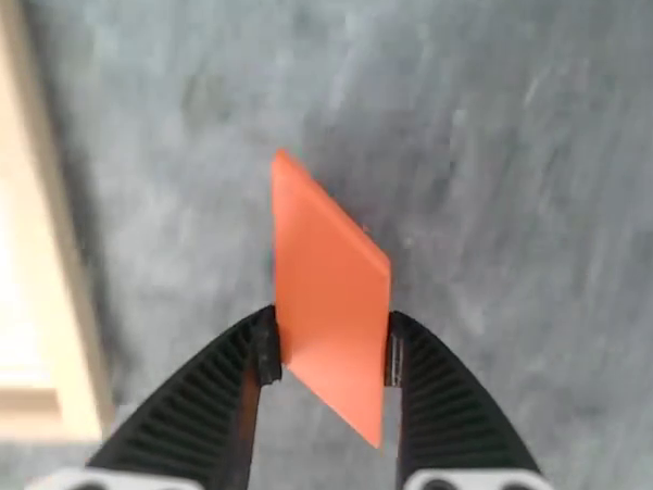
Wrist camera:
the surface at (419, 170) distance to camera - 117 millimeters
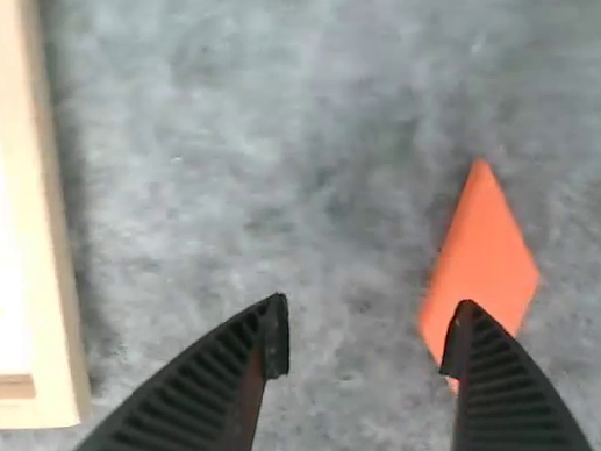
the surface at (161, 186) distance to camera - 143 millimeters
